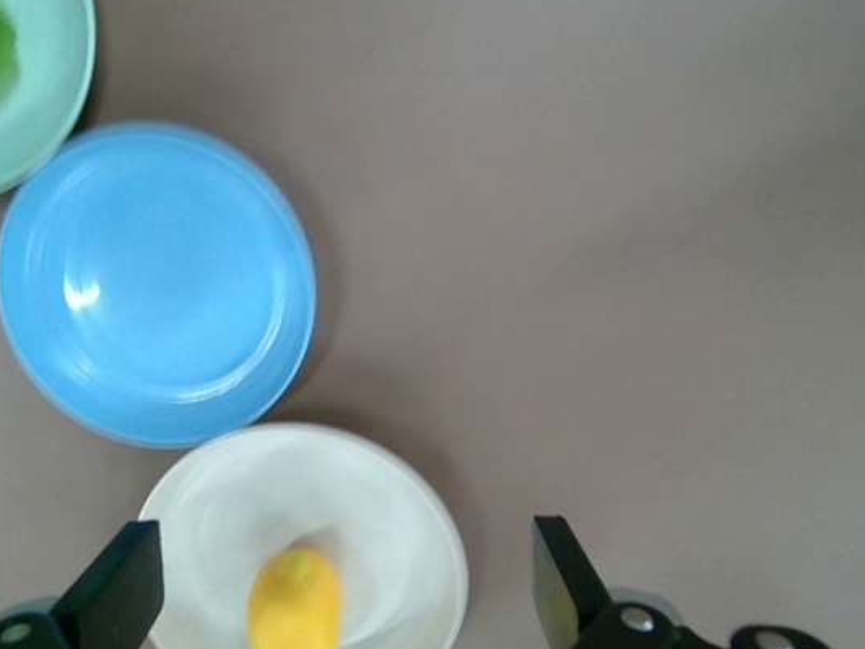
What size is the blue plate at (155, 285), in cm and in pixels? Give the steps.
Real size ≈ 19.7 cm
Edges: (41, 170), (273, 403)
Apparent size = √((273 - 41)² + (403 - 170)²) = 329 px
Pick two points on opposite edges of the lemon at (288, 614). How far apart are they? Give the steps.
Real size ≈ 5.9 cm
Edges: (247, 612), (340, 617)
Apparent size = √((340 - 247)² + (617 - 612)²) = 93 px
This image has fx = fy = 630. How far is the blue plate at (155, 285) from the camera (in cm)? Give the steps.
Distance = focal length × real size / apparent size = 630 × 19.7 / 329 = 37.7 cm
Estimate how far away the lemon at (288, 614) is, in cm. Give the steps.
Distance = focal length × real size / apparent size = 630 × 5.9 / 93 = 40.0 cm
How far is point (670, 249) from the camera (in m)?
0.388
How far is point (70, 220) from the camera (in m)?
0.393
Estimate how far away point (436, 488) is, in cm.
43.3
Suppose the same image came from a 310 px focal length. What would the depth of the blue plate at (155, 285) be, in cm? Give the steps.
Distance = focal length × real size / apparent size = 310 × 19.7 / 329 = 18.6 cm
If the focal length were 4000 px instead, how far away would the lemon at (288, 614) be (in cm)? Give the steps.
Distance = focal length × real size / apparent size = 4000 × 5.9 / 93 = 253.8 cm
